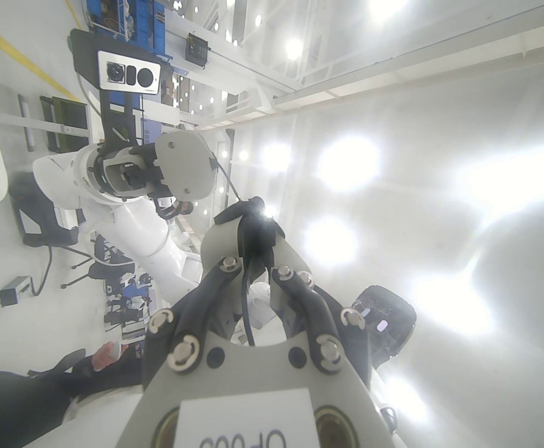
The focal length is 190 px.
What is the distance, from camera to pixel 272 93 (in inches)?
199.69

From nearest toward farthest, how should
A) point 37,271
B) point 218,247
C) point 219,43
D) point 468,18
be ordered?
point 218,247 → point 37,271 → point 468,18 → point 219,43

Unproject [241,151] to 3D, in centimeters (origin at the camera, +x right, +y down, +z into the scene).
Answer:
(-65.2, -230.3, 614.2)

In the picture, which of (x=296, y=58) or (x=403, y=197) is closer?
(x=403, y=197)

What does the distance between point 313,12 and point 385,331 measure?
227.89 inches

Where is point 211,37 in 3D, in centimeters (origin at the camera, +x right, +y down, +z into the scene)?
(-114.4, -421.7, 432.0)

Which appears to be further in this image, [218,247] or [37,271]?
[37,271]

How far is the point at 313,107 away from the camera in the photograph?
4.405 meters

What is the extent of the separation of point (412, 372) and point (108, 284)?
568.8 cm

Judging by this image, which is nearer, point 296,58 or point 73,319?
point 73,319

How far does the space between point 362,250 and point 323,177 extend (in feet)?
5.720

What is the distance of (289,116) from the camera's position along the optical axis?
499.5cm

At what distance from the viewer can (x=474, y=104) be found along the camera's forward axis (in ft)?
7.754

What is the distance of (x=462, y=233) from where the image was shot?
2.467m

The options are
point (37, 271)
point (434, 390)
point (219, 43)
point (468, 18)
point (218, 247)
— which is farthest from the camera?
point (219, 43)

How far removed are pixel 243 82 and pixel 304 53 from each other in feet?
5.097

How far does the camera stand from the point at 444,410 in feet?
9.089

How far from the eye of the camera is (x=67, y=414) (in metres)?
0.686

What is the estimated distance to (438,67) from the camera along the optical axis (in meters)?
2.591

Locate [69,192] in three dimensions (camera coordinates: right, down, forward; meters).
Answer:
(-0.249, -0.039, 0.246)

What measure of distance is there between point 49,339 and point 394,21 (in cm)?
614.9

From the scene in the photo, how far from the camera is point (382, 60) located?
305.1 cm

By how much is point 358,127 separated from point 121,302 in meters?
5.952
